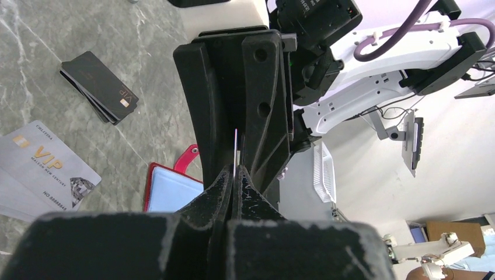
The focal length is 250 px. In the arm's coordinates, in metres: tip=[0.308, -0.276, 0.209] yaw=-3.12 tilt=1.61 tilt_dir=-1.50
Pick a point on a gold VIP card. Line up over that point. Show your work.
Gold VIP card: at (38, 160)
Going straight down, the gripper lands at: (83, 245)
Offset right in the image ≈ -0.072 m
Offset up in the image ≈ 0.057 m
Image right, in the arm's axes = (cos(yaw), sin(yaw)) = (cos(-3.12), sin(-3.12)) = (-1.000, -0.022)
Image up, in the arm's axes = (-sin(yaw), cos(yaw)) = (0.022, -1.000)
Move = offset right · image right + offset up · image up = -0.072 · (-1.000, -0.022) + 0.057 · (0.022, -1.000) = (0.073, -0.055) m
Goal = tip + move = (0.308, -0.276) + (0.073, -0.055) = (0.381, -0.331) m
Distance to move = √(0.073² + (-0.055)²) = 0.091 m
Lined up to begin with (within 0.02 m)? 0.091 ≥ 0.02, so no
